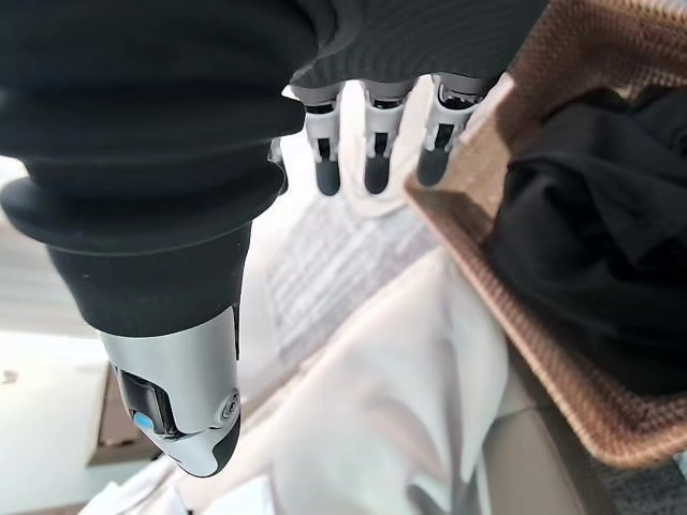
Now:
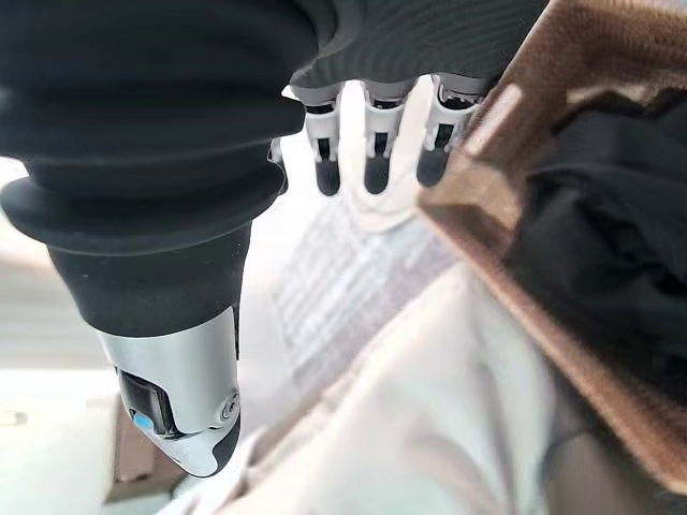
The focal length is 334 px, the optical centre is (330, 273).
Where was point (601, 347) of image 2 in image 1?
[561, 332]
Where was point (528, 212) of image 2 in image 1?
[505, 199]
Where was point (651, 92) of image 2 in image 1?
[638, 88]
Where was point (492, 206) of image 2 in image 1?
[478, 195]
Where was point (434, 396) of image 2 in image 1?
[396, 364]
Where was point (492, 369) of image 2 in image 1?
[454, 344]
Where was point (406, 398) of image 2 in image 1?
[370, 364]
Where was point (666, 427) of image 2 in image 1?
[610, 408]
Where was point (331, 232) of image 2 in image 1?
[327, 215]
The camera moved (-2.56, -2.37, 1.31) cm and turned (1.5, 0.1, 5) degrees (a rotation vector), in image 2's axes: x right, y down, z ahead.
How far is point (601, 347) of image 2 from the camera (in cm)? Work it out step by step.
In image 1: (561, 332)
Lens distortion: small
Corrected for the turn = (561, 332) rotated by (-1.5, -0.1, -5) degrees = (566, 321)
Parallax in x = 566 - 601 = -35 px
Pixels from centre = 566 - 330 = 236 px
Depth = (focal length · move right - pixels from centre · move ahead) / parallax = (334 · (-2.56) - 236 · 1.31) / (-35) = (-855.04 - 309.16) / (-35) = -1164.2 / (-35) = 33.3 cm
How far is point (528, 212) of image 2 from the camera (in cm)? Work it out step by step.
In image 1: (505, 199)
Lens distortion: small
Corrected for the turn = (505, 199) rotated by (-1.5, -0.1, -5) degrees = (497, 193)
Parallax in x = 497 - 528 = -31 px
Pixels from centre = 497 - 330 = 167 px
Depth = (focal length · move right - pixels from centre · move ahead) / parallax = (334 · (-2.56) - 167 · 1.31) / (-31) = (-855.04 - 218.77) / (-31) = -1073.81 / (-31) = 34.6 cm
